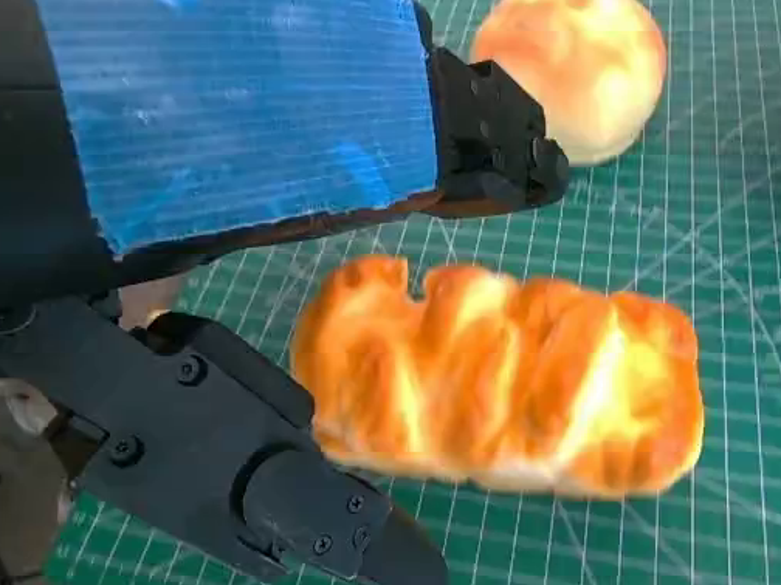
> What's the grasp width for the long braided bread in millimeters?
around 59 mm
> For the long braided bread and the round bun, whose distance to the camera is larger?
the round bun
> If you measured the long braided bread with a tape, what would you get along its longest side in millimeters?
around 107 mm
